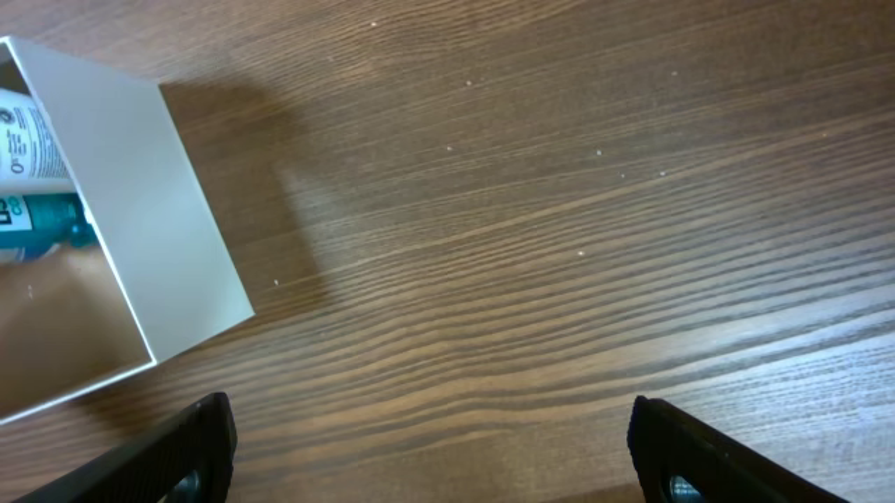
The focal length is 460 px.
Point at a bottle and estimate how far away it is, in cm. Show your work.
Position in the image: (32, 165)
Endpoints: (37, 108), (37, 193)
Apparent size = 193 - 108 = 85 px
Physical size ≈ 4.5 cm
Depth = focal length * physical size / apparent size = 460 * 4.5 / 85 = 24.4 cm
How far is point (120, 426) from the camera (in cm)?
36.9
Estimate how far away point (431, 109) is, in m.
0.310
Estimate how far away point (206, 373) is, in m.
0.354
